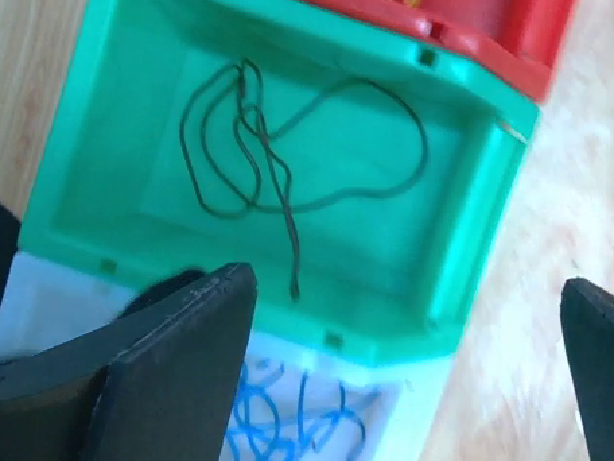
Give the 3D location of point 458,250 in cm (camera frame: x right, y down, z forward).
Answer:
(6.6, 0.9, 24.7)

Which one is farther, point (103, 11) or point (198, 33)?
point (198, 33)

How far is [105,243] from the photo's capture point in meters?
0.24

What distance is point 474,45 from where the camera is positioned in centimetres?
20.2

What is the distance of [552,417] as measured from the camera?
295 mm

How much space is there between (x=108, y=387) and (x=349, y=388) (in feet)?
0.76

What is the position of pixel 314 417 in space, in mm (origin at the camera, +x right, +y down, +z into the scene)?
(5, 97, 309)

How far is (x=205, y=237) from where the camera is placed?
29.6 cm

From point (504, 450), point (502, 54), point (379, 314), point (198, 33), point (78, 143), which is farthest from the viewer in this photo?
point (504, 450)

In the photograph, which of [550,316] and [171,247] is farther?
[550,316]

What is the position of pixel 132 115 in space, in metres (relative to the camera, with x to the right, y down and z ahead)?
(-0.073, -0.050, 0.263)

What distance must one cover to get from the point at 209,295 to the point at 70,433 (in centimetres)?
4.9

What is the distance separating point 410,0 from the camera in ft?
0.81

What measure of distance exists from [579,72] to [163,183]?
21.6 centimetres

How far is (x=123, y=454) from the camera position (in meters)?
0.09

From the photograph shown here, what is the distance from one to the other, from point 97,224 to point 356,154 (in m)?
0.12

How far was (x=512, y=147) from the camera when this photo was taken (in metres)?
0.25

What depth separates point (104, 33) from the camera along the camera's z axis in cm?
22.3

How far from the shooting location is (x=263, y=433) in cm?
31.3

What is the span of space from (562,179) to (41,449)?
0.870 feet

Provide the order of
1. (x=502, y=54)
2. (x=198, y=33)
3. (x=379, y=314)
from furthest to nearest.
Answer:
1. (x=198, y=33)
2. (x=379, y=314)
3. (x=502, y=54)

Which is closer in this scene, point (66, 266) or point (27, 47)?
point (66, 266)

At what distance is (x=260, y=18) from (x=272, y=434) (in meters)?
0.21
